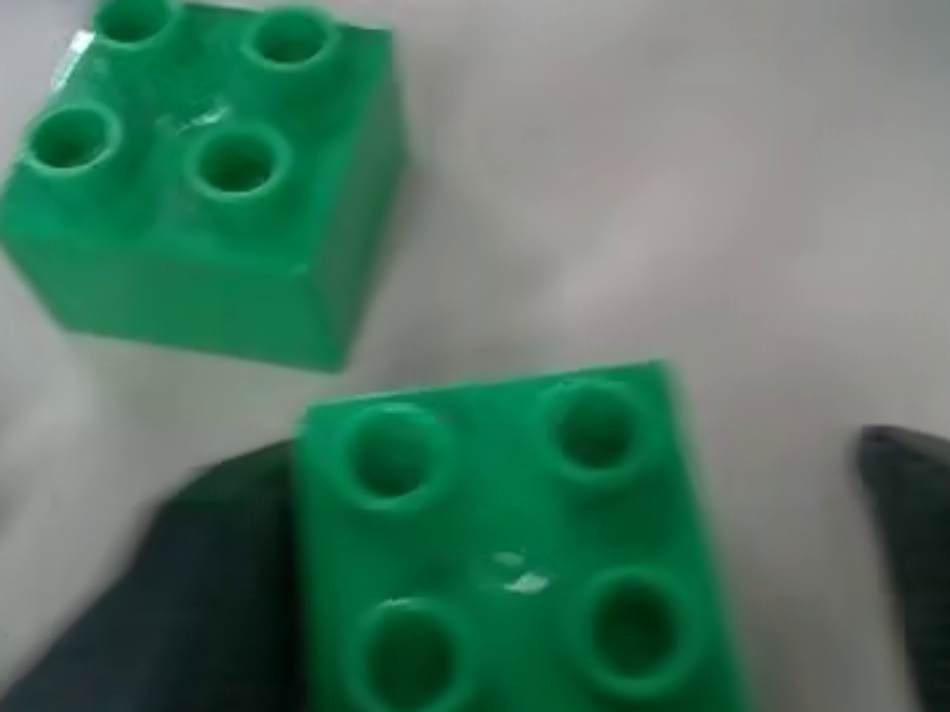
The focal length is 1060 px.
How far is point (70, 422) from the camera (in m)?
0.115
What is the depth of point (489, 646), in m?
0.082
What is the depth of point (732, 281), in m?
0.119
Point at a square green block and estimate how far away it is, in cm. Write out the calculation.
Position in the image: (198, 193)
Edge pixels: (22, 142), (390, 201)
Span in pixels = √((390 - 22)² + (201 - 142)²) = 373 px
Real span ≈ 3.7 cm
Depth = focal length × real span / span in pixels = 1060 × 3.7 / 373 = 10.5 cm
